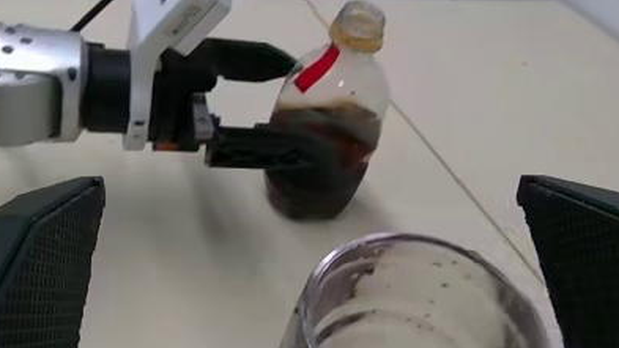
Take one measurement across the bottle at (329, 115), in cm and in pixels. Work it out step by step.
Physical size ≈ 14.5 cm
Edge pixels: (295, 218), (367, 2)
Apparent size = √((367 - 295)² + (218 - 2)²) = 228 px
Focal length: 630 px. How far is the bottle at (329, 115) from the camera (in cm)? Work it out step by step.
Depth = focal length · physical size / apparent size = 630 · 14.5 / 228 = 40.1 cm
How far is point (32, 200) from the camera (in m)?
0.09
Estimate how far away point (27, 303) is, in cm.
7.0
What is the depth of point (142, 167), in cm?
43.1
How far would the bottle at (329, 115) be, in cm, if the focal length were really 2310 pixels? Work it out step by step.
Depth = focal length · physical size / apparent size = 2310 · 14.5 / 228 = 146.9 cm
